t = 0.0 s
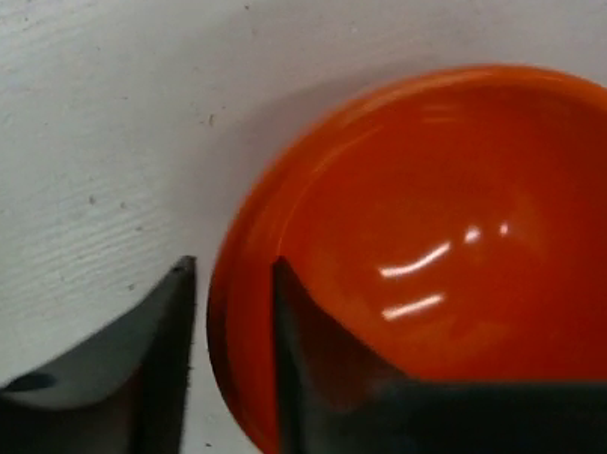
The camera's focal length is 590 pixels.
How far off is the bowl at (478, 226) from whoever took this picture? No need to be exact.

16 cm

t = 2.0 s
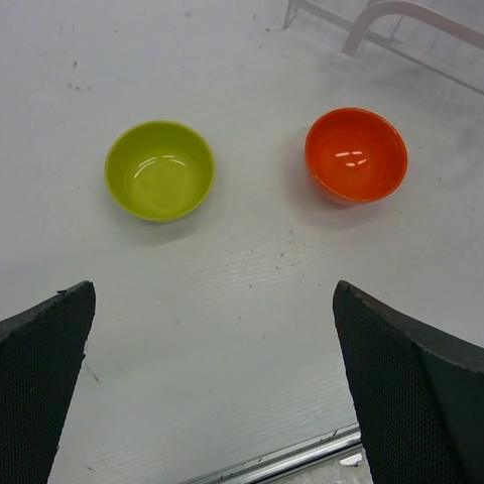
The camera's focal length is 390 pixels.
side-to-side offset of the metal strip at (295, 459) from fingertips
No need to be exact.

Right by 7 cm

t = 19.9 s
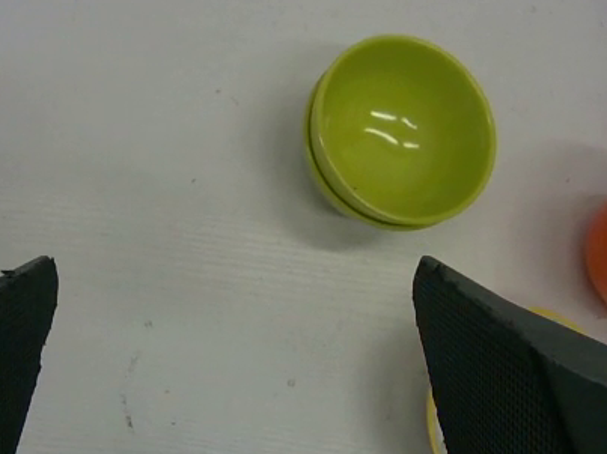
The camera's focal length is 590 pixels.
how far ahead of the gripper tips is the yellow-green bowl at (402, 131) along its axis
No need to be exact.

20 cm

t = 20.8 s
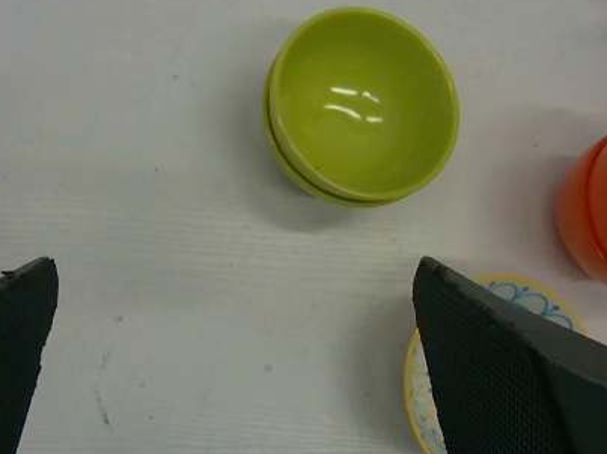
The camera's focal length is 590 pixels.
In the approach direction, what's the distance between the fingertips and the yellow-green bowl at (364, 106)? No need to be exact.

21 cm

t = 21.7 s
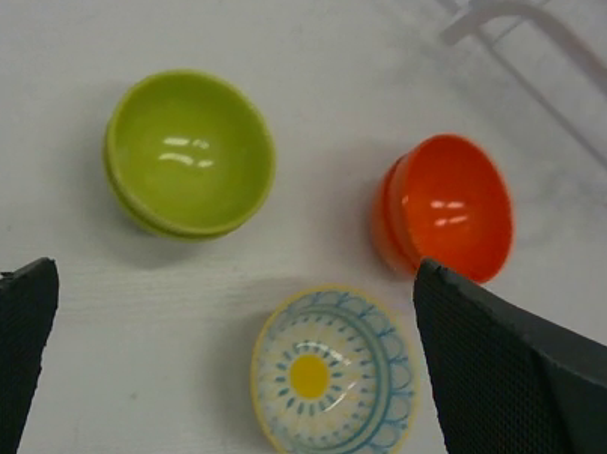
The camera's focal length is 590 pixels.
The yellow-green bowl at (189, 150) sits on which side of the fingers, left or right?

Left

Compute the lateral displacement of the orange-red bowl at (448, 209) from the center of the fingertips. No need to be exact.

Right by 16 cm

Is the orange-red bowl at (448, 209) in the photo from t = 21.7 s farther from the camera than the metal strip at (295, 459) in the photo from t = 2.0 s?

Yes

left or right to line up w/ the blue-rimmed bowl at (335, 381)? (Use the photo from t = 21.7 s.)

Right

